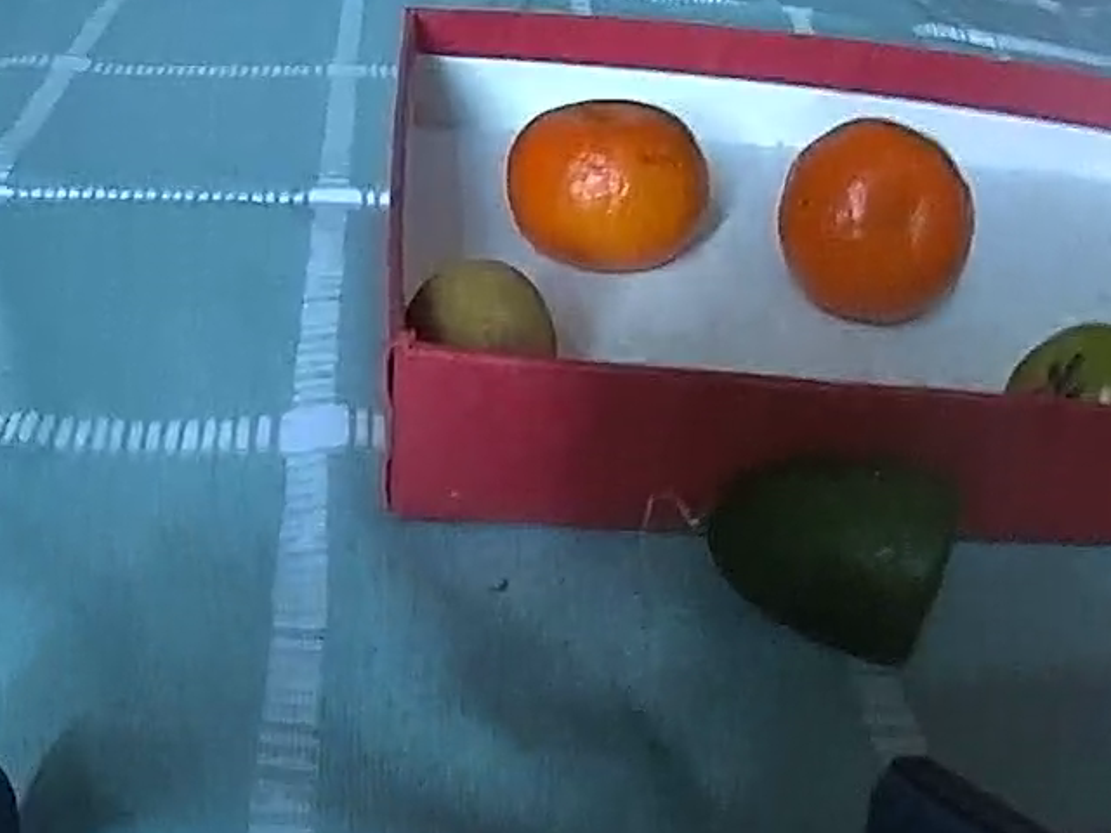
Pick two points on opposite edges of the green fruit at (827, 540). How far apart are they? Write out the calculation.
Real span ≈ 2.7 cm
Opposite edges: (798, 632), (854, 462)
Span in pixels = √((854 − 798)² + (632 − 462)²) = 179 px
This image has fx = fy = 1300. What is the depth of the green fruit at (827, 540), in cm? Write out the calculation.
Depth = focal length × real span ÷ span in pixels = 1300 × 2.7 ÷ 179 = 19.6 cm
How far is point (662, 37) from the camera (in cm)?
34.9
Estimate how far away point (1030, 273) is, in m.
0.307
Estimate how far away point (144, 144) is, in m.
0.344
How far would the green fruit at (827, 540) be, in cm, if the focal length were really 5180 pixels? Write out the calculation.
Depth = focal length × real span ÷ span in pixels = 5180 × 2.7 ÷ 179 = 78.1 cm
